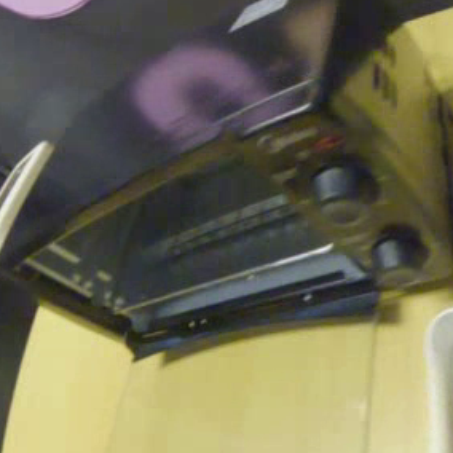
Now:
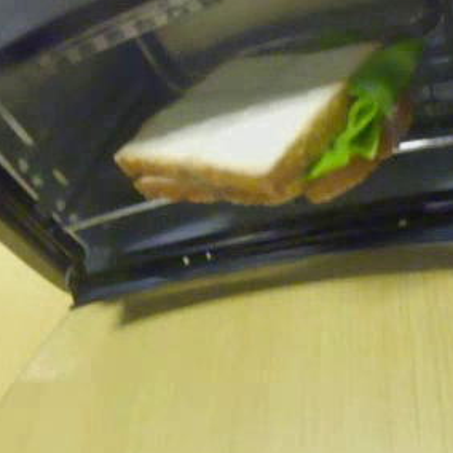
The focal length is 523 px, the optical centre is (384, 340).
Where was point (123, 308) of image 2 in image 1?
[165, 356]
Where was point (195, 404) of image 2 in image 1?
[209, 415]
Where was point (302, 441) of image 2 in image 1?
[263, 437]
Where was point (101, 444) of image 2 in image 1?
[159, 441]
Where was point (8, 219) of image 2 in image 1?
[74, 311]
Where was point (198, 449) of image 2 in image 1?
[211, 443]
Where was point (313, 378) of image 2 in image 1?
[269, 399]
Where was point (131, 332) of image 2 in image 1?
[171, 369]
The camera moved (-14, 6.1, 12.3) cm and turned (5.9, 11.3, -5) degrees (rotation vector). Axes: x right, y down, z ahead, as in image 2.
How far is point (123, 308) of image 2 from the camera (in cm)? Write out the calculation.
Match in image 1: (165, 356)
Lens distortion: too large to triangulate
Depth by eye ≈ 30.4 cm
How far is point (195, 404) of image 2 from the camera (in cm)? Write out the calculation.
Match in image 1: (209, 415)
Lens distortion: too large to triangulate
Depth by eye ≈ 25.7 cm
